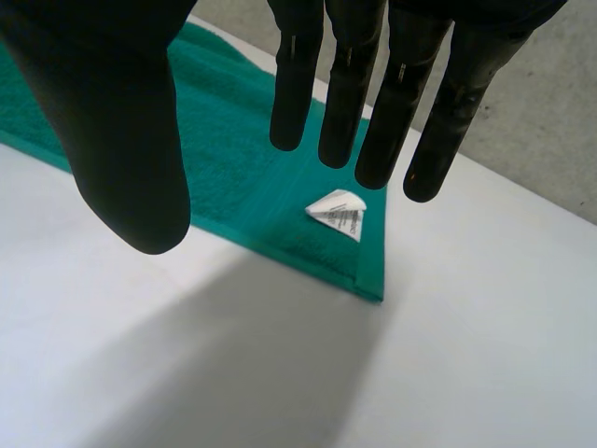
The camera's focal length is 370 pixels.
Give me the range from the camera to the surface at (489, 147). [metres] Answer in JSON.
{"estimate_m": 0.572}
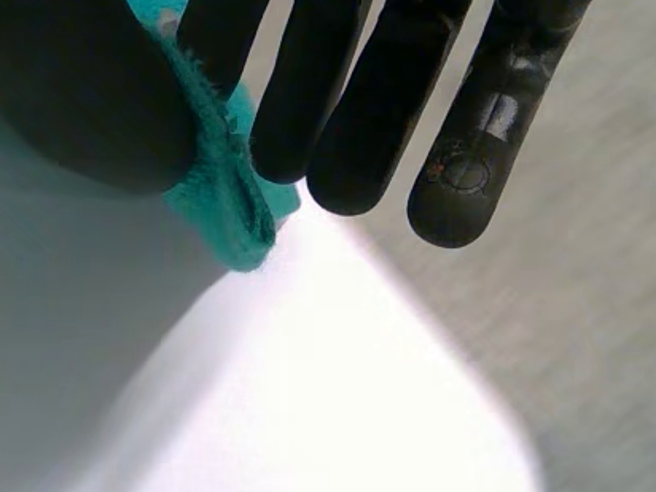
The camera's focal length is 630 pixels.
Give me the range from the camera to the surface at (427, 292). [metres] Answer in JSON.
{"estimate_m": 0.634}
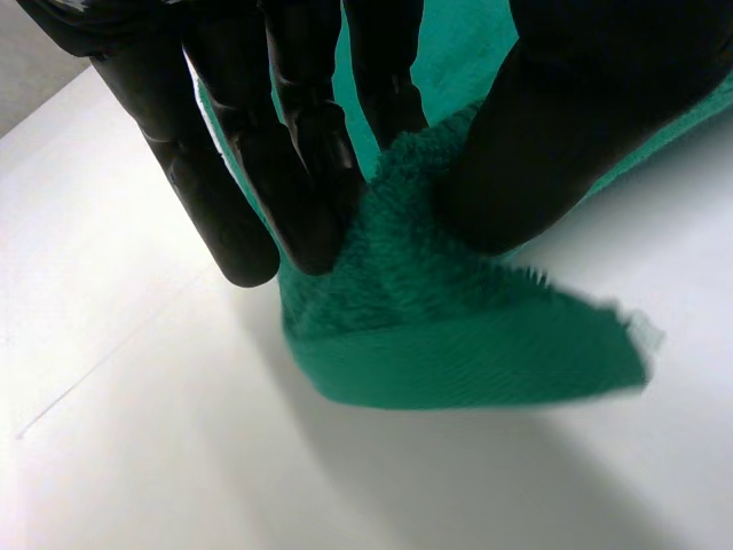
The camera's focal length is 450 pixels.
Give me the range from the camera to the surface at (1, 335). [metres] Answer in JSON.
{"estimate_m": 0.317}
